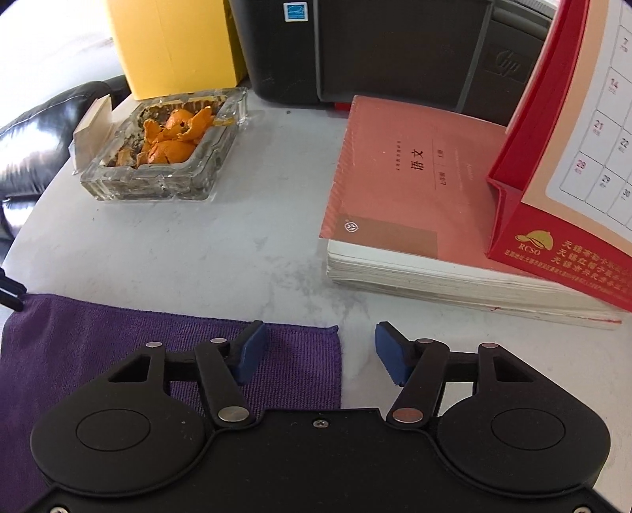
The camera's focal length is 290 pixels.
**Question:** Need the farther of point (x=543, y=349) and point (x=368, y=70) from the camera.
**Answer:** point (x=368, y=70)

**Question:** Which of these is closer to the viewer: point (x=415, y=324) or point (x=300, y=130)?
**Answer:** point (x=415, y=324)

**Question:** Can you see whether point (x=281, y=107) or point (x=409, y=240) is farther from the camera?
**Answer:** point (x=281, y=107)

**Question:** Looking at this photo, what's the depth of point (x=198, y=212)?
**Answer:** 21.4 cm

